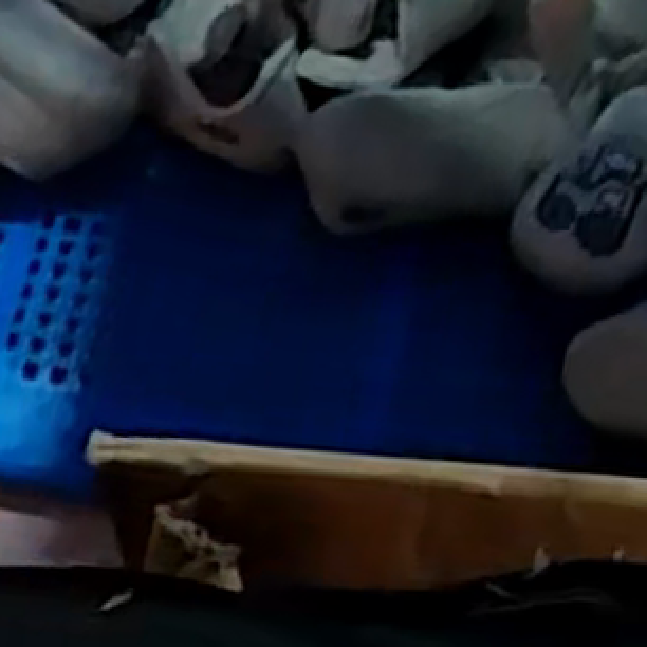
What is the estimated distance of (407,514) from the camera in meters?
0.47

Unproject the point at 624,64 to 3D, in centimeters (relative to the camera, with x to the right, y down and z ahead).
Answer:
(15.0, -12.9, 78.8)

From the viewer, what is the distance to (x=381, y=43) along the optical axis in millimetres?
802

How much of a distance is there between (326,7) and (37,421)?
0.832 ft

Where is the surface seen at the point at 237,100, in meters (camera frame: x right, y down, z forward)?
(-0.042, -0.110, 0.771)

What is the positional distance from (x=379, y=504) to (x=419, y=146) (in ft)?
1.06

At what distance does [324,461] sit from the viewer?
465 mm

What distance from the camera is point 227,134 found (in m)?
0.78

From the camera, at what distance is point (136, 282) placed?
0.81 metres

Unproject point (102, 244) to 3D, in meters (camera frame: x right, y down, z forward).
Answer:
(-0.115, -0.041, 0.812)

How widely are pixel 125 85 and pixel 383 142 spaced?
5.34 inches

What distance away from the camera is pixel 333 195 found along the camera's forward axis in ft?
2.58

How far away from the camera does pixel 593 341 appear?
73.6 centimetres

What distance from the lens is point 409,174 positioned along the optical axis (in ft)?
2.49

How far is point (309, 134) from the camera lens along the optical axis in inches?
30.45
